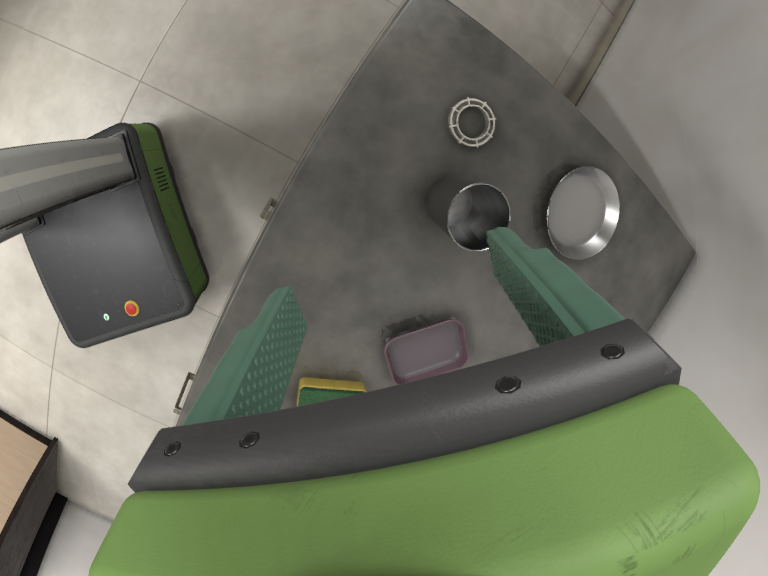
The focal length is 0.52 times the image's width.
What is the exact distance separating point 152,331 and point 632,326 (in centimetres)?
151.9

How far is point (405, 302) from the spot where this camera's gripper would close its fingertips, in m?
0.346

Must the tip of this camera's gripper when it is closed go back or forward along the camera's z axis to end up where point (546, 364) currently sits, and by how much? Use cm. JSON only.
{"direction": "back", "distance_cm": 11.8}

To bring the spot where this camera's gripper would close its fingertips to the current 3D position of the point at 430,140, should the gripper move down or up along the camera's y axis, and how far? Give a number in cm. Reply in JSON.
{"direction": "up", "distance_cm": 17.4}

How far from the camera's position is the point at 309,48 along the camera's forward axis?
1.052m

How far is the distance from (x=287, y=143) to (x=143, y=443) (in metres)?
1.405

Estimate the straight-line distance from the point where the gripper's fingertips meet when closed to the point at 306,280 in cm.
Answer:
32.3

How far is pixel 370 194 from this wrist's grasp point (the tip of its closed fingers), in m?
0.303

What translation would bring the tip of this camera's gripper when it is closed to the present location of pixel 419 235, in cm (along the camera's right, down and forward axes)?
(4.1, -6.3, 31.3)

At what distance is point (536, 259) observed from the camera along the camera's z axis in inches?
5.20

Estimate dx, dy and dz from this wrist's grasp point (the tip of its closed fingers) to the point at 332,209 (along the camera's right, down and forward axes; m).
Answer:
(-0.065, -0.090, 0.280)

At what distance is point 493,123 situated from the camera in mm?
453

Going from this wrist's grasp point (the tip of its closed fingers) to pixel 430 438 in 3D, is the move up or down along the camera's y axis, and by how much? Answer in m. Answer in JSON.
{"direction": "down", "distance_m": 0.027}

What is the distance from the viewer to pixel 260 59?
40.78 inches

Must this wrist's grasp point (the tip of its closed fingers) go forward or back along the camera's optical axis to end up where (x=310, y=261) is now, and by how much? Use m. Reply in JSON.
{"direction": "forward", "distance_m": 0.299}

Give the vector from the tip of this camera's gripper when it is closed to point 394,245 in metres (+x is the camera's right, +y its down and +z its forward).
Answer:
(0.009, -0.050, 0.312)

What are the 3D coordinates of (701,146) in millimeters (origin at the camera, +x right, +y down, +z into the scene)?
(728, -325, 671)

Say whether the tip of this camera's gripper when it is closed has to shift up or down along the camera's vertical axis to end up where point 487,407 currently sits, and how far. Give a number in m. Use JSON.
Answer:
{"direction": "down", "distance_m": 0.023}

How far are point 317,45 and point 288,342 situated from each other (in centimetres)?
118.4

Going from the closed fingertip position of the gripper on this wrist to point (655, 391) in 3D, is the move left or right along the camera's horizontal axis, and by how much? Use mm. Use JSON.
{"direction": "right", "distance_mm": 39}
